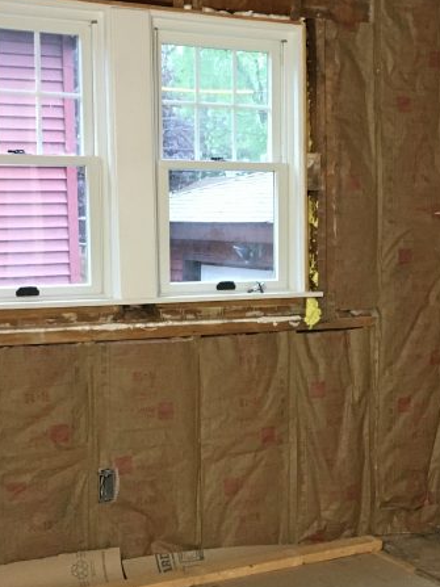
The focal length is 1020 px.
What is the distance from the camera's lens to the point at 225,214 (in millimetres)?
4532

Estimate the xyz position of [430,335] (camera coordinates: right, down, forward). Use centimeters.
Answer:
(102, 20, 488)

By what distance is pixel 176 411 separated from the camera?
4.38 m

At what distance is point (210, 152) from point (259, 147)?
0.26 metres

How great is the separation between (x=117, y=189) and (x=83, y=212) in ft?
0.57

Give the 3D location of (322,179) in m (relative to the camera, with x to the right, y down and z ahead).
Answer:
(0.46, -0.52, 4.60)

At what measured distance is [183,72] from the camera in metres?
4.40

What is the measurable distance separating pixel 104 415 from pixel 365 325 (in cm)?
130

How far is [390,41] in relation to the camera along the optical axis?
471 cm

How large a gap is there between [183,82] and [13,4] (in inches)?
29.4

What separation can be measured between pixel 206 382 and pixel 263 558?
0.82 m

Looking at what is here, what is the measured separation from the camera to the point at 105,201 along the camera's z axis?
4271 mm

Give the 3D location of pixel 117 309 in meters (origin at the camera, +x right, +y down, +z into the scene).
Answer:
(-0.42, 0.07, 4.30)

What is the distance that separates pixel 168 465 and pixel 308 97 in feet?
5.71

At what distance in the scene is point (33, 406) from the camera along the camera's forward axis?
414 cm

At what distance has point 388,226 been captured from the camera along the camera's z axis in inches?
188

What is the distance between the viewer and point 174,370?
4362 mm

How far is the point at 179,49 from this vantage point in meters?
4.39
